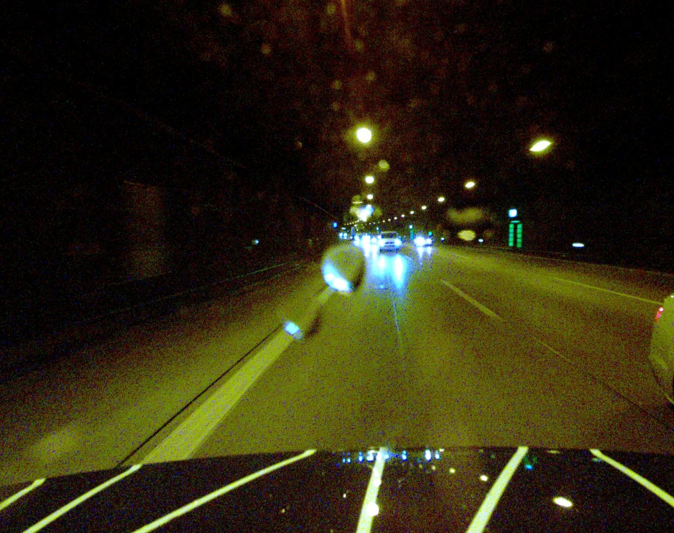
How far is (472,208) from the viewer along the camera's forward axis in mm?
44355

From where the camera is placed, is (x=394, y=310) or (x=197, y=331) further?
(x=394, y=310)

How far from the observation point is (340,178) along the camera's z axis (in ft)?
81.6

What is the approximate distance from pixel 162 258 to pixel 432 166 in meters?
14.0

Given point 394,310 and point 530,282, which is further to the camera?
point 530,282

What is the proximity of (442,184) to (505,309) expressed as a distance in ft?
66.4

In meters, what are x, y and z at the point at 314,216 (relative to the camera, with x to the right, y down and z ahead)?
(-1.63, -3.95, 32.76)

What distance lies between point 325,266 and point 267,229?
5.73m

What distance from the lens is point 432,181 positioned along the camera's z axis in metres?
25.7

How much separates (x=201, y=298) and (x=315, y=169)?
11771mm

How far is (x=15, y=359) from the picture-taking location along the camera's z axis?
246 inches

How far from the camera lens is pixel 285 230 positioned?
76.0 feet

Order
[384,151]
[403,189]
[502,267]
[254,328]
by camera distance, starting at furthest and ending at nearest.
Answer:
[403,189]
[502,267]
[384,151]
[254,328]

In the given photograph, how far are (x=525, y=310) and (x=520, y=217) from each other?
80.2 ft

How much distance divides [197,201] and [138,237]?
3.08 meters

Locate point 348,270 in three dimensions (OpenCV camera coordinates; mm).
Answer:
(625, 186, 20183)

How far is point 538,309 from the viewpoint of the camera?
837cm

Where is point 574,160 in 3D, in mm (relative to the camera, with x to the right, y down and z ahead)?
(10928, -4785, 17501)

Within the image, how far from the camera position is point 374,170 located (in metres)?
21.7

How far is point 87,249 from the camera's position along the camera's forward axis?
314 inches

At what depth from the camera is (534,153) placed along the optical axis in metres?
16.1

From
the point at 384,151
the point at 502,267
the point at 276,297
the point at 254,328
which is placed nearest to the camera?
the point at 254,328
